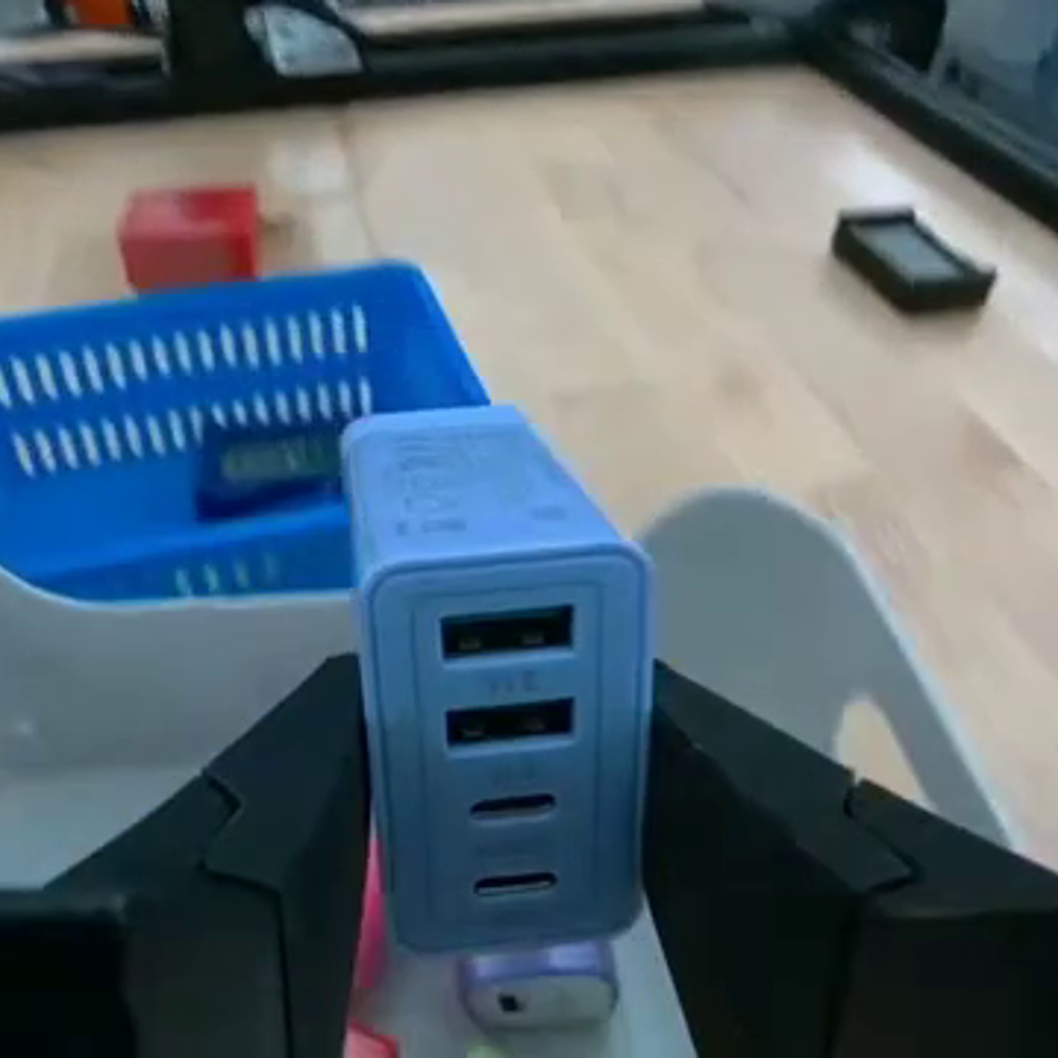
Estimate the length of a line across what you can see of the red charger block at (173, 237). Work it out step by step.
True span ≈ 5.5 cm
Edges: (118, 241), (256, 233)
Apparent span = sqrt((256 - 118)^2 + (241 - 233)^2) = 138 px
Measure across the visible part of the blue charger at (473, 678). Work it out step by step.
True span ≈ 2.6 cm
Edges: (365, 687), (649, 664)
Apparent span = sqrt((649 - 365)^2 + (687 - 664)^2) = 285 px
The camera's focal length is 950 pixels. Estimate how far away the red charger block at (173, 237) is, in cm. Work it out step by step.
Distance from the camera = focal length * true span / apparent span = 950 * 5.5 / 138 = 37.9 cm
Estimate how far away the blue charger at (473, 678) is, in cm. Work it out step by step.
Distance from the camera = focal length * true span / apparent span = 950 * 2.6 / 285 = 8.7 cm
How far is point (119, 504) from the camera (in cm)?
29.4
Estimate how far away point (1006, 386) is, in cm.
33.1
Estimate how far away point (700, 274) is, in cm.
39.3
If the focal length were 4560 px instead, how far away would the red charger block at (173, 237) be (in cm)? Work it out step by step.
Distance from the camera = focal length * true span / apparent span = 4560 * 5.5 / 138 = 181.7 cm
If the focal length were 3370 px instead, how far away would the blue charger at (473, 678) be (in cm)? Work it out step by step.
Distance from the camera = focal length * true span / apparent span = 3370 * 2.6 / 285 = 30.7 cm
